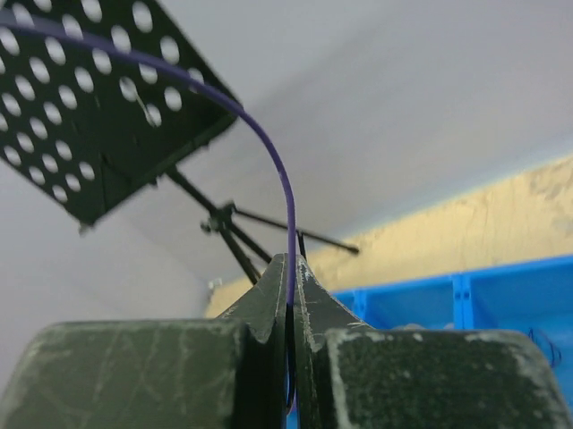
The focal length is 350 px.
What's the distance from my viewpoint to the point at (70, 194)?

0.589 meters.

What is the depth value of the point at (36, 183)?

0.585 meters.

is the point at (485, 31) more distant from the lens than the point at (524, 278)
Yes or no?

Yes.

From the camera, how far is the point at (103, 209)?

0.584 meters.

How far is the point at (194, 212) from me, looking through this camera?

0.937 meters.

